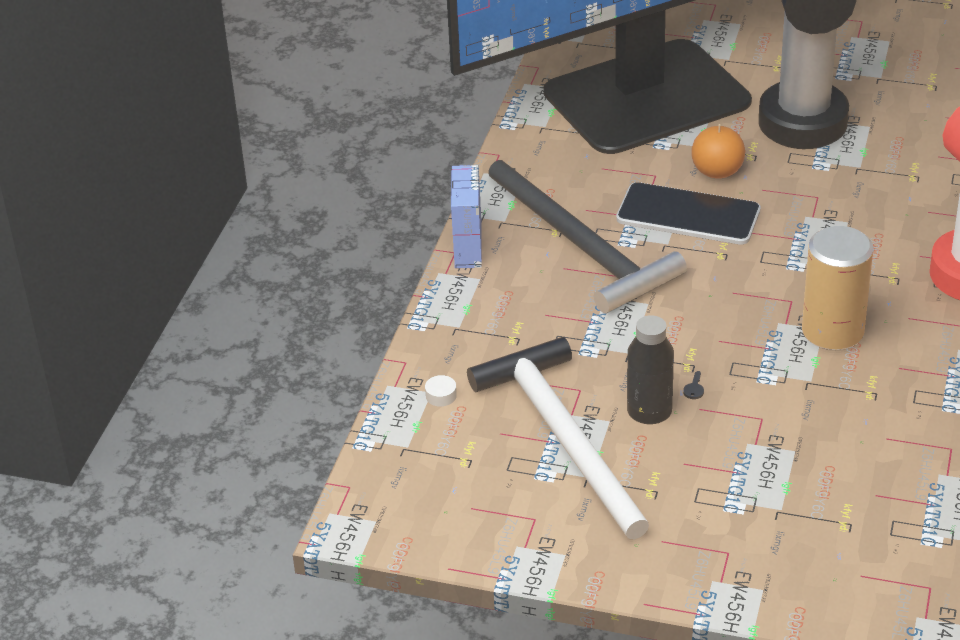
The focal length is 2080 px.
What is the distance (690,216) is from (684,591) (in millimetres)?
563

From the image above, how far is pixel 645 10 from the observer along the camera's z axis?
2475 mm

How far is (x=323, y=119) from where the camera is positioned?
4.129 m

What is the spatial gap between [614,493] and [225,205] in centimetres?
197.6

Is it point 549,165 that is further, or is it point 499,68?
point 499,68

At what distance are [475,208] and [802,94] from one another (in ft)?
1.462

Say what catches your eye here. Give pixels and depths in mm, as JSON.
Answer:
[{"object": "box", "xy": [466, 216], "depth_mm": 2278}, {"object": "can", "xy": [837, 287], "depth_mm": 2138}]

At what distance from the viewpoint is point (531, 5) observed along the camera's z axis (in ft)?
7.843

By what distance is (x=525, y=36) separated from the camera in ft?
7.918

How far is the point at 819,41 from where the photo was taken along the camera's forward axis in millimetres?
2395

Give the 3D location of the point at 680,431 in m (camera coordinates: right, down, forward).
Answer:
(0.204, 0.114, 2.115)

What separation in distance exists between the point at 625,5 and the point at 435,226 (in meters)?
1.436

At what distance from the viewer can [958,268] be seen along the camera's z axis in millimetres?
2239

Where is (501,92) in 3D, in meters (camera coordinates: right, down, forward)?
(0.043, -0.458, 4.177)

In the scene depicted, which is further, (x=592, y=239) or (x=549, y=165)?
(x=549, y=165)

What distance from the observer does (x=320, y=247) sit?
12.533 ft

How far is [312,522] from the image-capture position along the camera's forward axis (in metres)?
2.038
